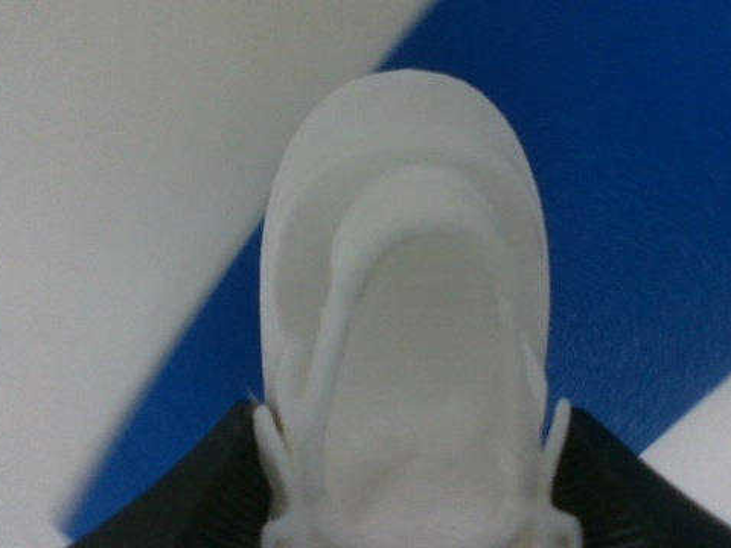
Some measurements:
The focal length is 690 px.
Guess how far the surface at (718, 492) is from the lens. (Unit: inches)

About 6.2 in

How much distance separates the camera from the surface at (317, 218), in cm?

About 13.6 cm

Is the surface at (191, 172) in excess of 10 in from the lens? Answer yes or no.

No

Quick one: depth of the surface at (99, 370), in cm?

About 16.0 cm

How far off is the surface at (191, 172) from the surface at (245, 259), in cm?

About 2.1 cm

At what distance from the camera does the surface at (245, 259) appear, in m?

About 0.147 m

